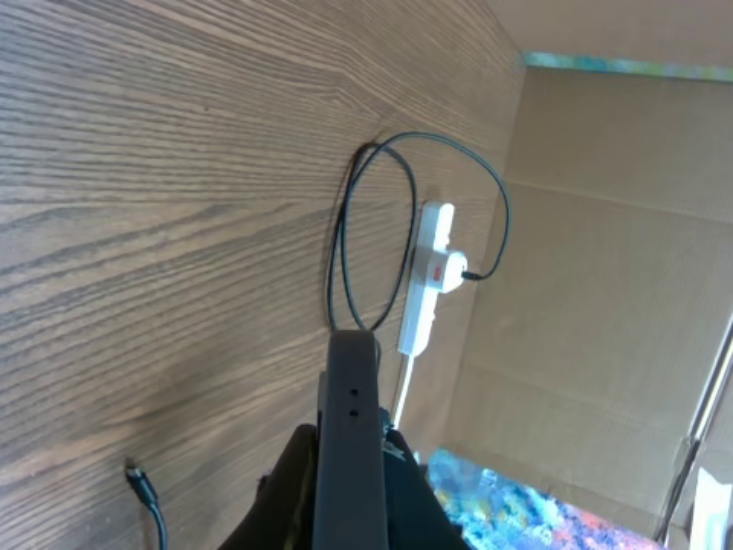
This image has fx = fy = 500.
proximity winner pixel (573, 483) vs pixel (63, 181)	Pixel (63, 181).
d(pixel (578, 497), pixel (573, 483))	2.8 cm.
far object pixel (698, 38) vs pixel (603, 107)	Pixel (603, 107).
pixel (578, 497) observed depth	97.3 cm.
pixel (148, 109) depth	24.3 cm.
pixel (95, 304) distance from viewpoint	24.4 cm.
